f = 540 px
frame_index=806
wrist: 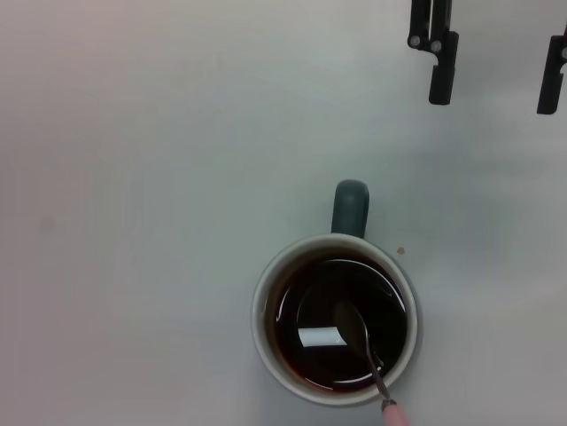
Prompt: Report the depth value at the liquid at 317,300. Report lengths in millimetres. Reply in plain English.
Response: Maybe 310mm.

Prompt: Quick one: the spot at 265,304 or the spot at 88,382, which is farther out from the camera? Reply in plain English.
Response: Probably the spot at 88,382.

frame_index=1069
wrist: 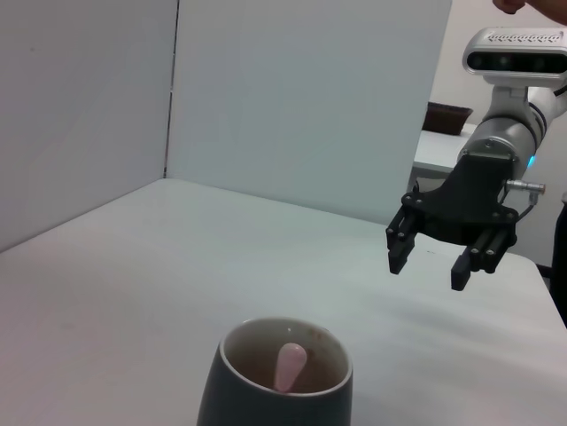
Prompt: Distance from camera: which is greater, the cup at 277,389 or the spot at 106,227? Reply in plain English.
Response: The spot at 106,227 is further away.

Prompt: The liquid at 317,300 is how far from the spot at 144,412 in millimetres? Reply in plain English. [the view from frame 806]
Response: Estimated: 140mm.

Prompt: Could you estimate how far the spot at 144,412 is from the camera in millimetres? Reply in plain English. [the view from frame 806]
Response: It's 351mm away.

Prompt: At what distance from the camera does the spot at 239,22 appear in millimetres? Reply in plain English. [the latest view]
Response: Looks like 807mm.

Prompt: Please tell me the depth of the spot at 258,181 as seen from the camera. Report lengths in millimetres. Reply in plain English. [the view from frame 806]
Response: 369mm, roughly.

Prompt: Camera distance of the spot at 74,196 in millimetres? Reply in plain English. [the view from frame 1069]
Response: That's 680mm.

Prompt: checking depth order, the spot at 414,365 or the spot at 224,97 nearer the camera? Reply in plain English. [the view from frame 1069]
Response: The spot at 414,365 sits closer.

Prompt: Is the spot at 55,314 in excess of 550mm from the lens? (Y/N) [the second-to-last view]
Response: N

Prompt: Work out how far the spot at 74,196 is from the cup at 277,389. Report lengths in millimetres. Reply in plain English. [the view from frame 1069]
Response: Best guess: 485mm.

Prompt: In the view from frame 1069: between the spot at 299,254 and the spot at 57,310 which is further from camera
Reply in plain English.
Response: The spot at 299,254 is further.

